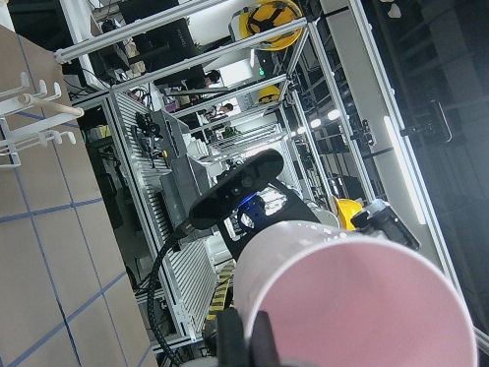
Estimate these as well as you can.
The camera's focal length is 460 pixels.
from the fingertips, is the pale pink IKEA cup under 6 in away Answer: yes
